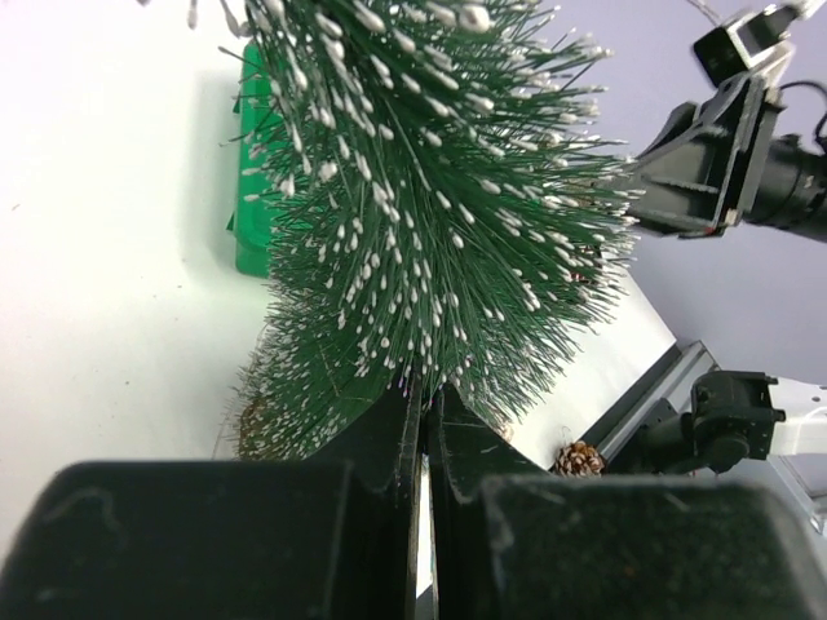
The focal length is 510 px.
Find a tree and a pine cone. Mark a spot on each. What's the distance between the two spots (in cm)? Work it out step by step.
Tree: pixel (452, 235), depth ≈ 11.9 cm
Pine cone: pixel (578, 459), depth ≈ 50.4 cm
Gap across the image ≈ 22.4 cm
Depth gap = 50.4 - 11.9 = 38.5 cm
Distance = √(gap across the image² + depth gap²) = √(22.4² + 38.5²) = 44.5 cm
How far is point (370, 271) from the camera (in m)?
0.126
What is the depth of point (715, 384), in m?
0.528
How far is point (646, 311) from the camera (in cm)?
79.6
